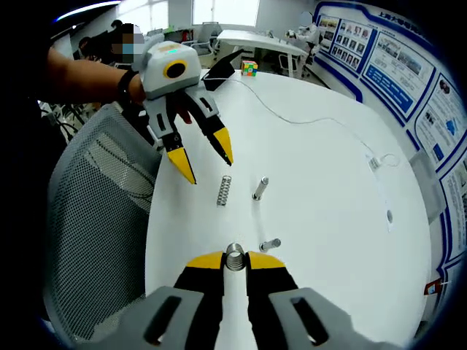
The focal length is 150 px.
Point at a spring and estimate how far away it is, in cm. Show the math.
Position in the image: (222, 196)
Edge pixels: (221, 205), (227, 175)
Span in the image = sqrt((227 - 221)^2 + (205 - 175)^2) = 31 px
Physical span: about 5.4 cm
Depth = focal length * physical span / span in the image = 150 * 5.4 / 31 = 26.1 cm
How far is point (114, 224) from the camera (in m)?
0.184
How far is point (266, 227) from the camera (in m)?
0.239
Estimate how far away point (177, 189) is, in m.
0.257
